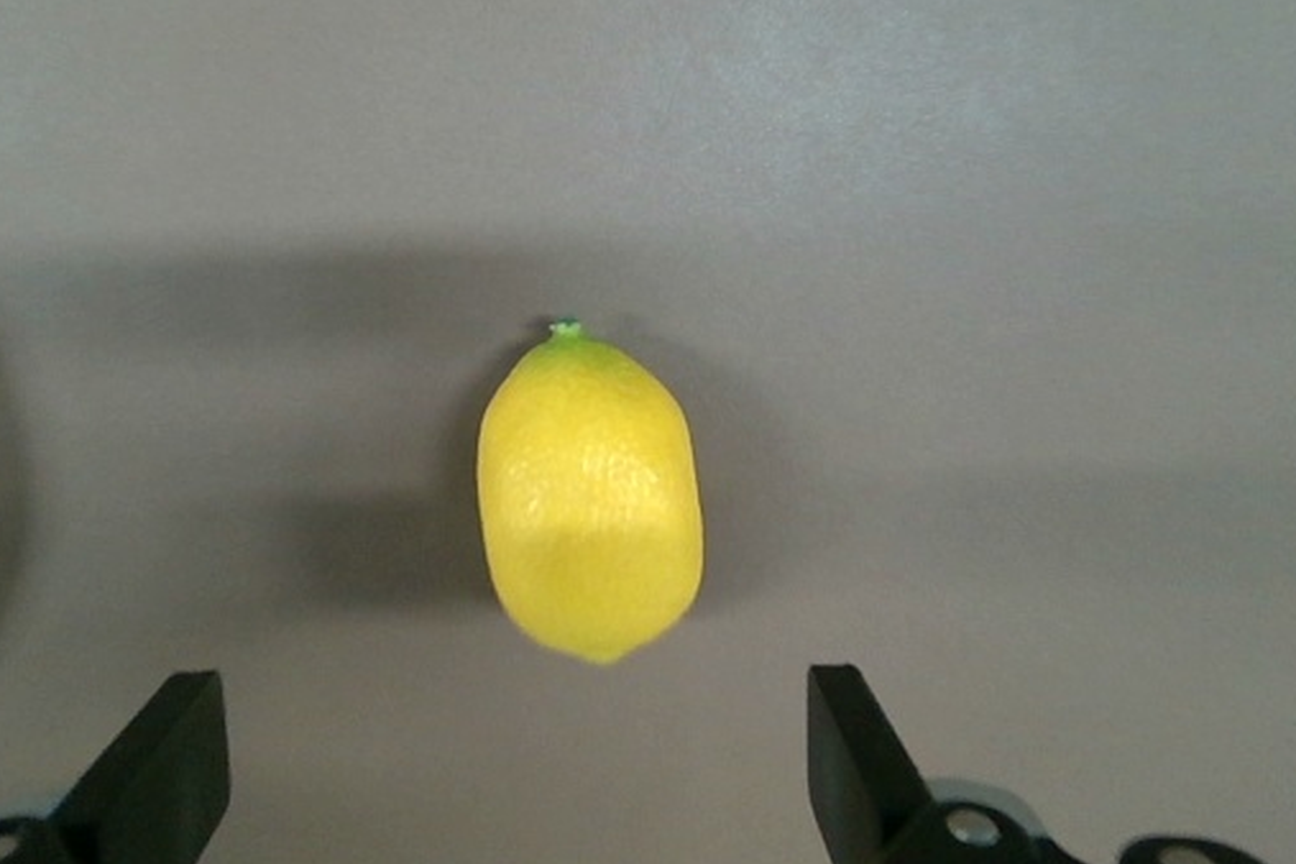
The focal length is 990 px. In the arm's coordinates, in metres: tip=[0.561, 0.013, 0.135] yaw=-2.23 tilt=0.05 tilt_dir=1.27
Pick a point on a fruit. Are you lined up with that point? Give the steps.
Fruit: at (589, 499)
Where the gripper would land: (551, 514)
Offset right in the picture ≈ 0.009 m
Offset up in the picture ≈ 0.003 m
Picture right, in the arm's axes = (cos(yaw), sin(yaw)) = (cos(-2.23), sin(-2.23)) = (-0.612, -0.790)
Picture up, in the arm's axes = (-sin(yaw), cos(yaw)) = (0.790, -0.612)
Move = offset right × picture right + offset up × picture up = 0.009 × (-0.612, -0.790) + 0.003 × (0.790, -0.612) = (-0.003, -0.009) m
Target = tip + move = (0.561, 0.013) + (-0.003, -0.009) = (0.558, 0.004) m
Length of the move = √((-0.003)² + (-0.009)²) = 0.009 m
Lined up (within 0.02 m)? 0.009 < 0.02, so yes
